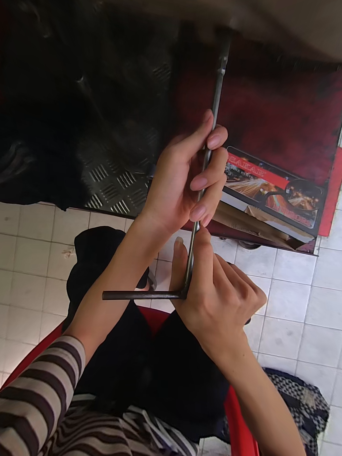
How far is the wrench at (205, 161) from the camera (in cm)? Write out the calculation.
Edge pixels: (230, 31), (106, 299)
Actual span across the line of sight ≈ 29.1 cm
Span in pixels = √((230 - 106)² + (299 - 31)²) = 295 px
Focal length ≈ 160 px
Distance from the camera = focal length · actual span / span in pixels = 160 · 29.1 / 295 = 15.8 cm
